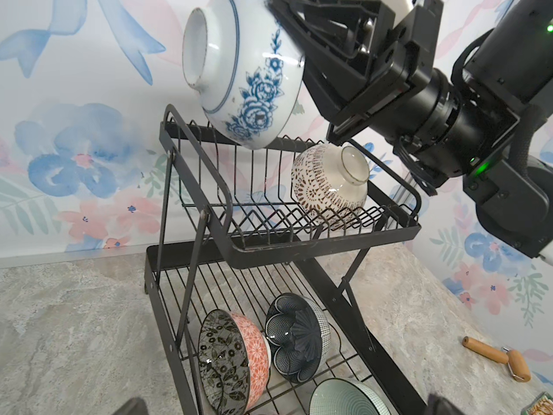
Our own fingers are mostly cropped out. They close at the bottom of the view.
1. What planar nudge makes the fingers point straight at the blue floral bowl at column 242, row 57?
0.031 meters left / 0.104 meters up.
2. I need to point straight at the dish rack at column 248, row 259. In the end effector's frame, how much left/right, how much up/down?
0.031 meters left / 0.021 meters down.
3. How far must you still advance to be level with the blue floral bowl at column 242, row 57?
0.158 meters.
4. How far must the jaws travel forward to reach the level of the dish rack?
0.128 meters.
